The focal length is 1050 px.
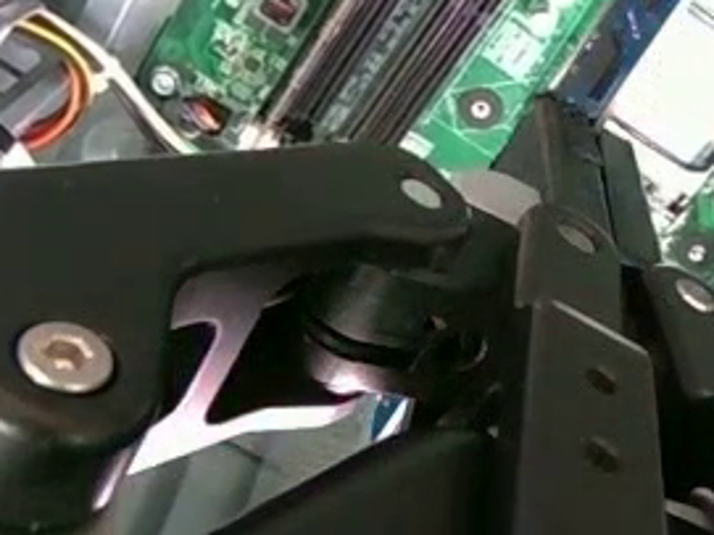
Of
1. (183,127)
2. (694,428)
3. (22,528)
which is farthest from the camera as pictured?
(183,127)

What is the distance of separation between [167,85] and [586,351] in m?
0.21

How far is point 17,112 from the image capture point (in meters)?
0.25

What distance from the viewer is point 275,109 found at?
26.9cm

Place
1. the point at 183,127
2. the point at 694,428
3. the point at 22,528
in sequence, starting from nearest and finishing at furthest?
the point at 22,528
the point at 694,428
the point at 183,127

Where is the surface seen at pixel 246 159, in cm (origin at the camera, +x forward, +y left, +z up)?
(10.6, 1.1, 1.1)

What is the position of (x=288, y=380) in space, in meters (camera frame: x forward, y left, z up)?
(0.110, 0.007, -0.012)

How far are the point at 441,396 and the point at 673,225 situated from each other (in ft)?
0.62

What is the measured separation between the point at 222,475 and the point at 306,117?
141mm

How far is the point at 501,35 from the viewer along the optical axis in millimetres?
267

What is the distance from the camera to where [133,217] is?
92 millimetres

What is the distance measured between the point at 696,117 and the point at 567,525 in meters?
0.21

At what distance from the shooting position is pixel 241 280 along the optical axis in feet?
0.31

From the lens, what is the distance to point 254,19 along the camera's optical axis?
27.6cm

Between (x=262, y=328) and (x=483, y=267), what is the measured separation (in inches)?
1.00

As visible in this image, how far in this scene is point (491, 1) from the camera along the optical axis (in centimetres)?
25.6

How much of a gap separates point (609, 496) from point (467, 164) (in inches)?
8.50

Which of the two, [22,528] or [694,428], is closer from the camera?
[22,528]

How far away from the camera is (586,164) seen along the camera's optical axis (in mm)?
147

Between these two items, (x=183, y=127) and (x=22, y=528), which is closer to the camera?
(x=22, y=528)

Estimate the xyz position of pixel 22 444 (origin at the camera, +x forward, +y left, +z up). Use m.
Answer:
(0.070, 0.021, -0.011)

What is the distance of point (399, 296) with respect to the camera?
0.11 meters

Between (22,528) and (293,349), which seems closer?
(22,528)
